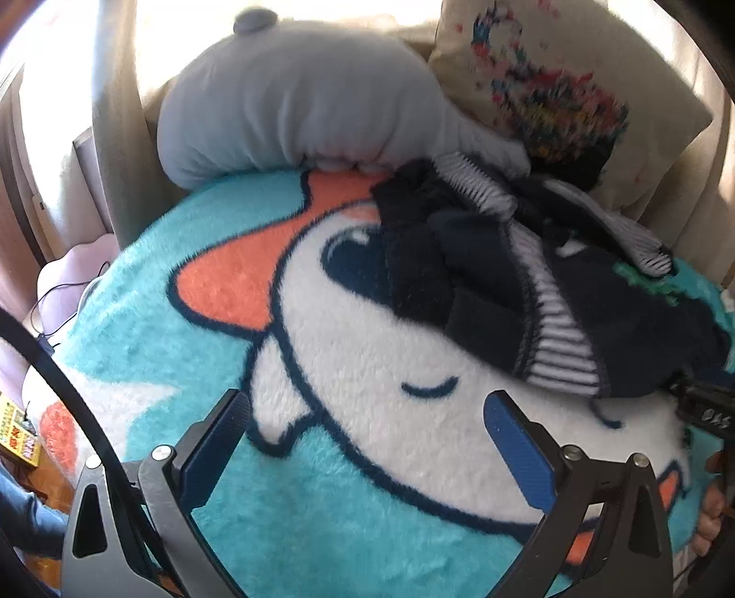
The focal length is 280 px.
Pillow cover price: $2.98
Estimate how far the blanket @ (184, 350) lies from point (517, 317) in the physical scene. 17.5 cm.
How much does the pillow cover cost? The pillow cover costs $2.98.
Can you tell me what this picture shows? A gripper reaches toward a turquoise cartoon blanket with a dark striped garment lying on it and two pillows behind.
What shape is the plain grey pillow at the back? It is a plump, rounded oblong.
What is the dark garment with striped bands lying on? On the cartoon blanket.
